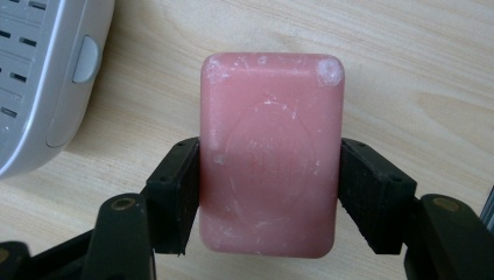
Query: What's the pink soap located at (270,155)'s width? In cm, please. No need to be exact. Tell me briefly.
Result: Somewhere near 5 centimetres.
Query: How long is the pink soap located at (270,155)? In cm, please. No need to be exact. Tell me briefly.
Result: Best guess, 7 centimetres.
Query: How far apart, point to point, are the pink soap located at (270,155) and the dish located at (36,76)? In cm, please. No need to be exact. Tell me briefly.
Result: About 11 centimetres, straight-line.
